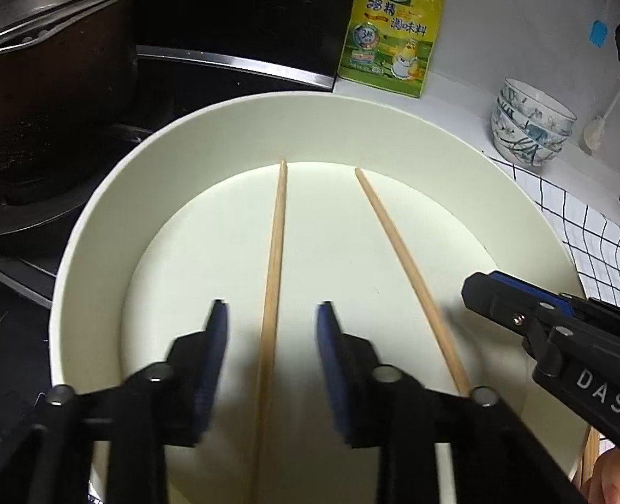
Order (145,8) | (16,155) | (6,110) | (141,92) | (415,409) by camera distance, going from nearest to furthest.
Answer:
(415,409)
(6,110)
(16,155)
(141,92)
(145,8)

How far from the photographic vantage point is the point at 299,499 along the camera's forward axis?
12.7cm

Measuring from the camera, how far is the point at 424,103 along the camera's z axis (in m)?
0.435

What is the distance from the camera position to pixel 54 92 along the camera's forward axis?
130 millimetres

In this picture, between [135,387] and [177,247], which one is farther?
[177,247]

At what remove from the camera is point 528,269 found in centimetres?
21.2

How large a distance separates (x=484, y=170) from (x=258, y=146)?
171 millimetres

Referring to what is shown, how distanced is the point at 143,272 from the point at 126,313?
2.7 cm

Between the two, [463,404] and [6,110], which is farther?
[6,110]

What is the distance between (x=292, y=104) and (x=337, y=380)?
18.7cm

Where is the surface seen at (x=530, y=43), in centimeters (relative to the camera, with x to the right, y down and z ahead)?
(34.9, -30.0, 35.1)

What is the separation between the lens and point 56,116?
0.466 feet

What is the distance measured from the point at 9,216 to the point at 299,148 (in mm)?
219

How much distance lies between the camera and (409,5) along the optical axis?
0.353 metres

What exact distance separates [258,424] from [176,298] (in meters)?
0.080

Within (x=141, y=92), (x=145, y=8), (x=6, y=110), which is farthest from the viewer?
(x=145, y=8)

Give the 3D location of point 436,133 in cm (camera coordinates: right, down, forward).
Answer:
(9.8, -8.7, 22.9)

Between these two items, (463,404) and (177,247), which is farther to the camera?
(177,247)

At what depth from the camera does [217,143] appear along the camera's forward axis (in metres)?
0.202

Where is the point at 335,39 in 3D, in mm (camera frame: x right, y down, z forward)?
(39, -261, 353)

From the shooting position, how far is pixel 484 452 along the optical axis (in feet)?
0.186

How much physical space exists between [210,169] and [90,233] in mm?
103

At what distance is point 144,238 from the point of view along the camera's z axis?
17.9cm
